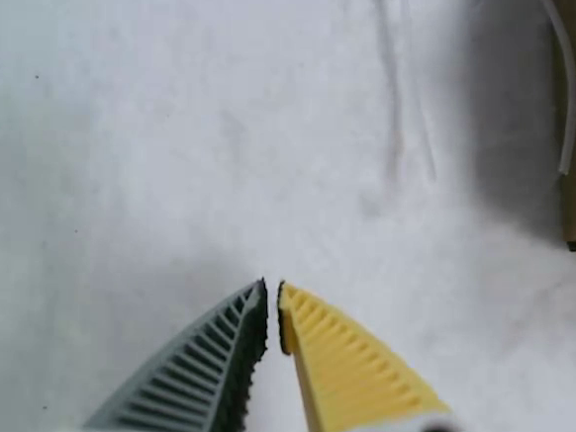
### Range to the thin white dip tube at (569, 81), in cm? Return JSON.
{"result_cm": 15.6}

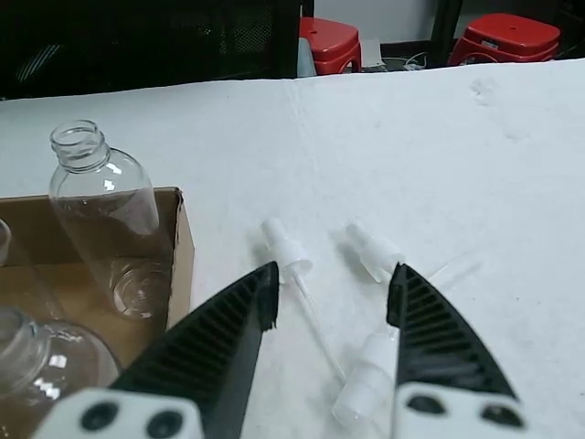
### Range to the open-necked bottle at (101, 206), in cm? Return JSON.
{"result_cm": 18.4}

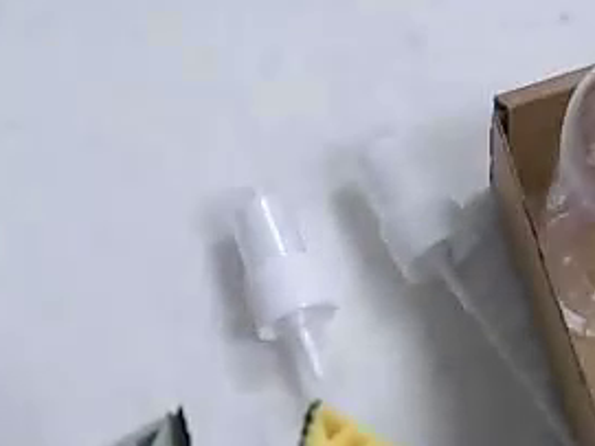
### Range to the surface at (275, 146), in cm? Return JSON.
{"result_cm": 31.9}

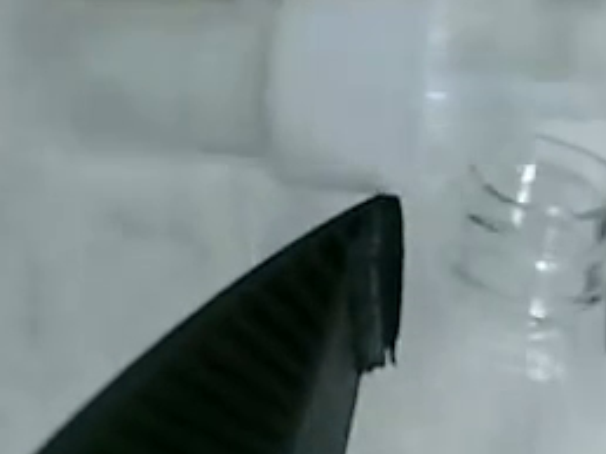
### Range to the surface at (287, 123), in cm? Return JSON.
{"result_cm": 14.1}

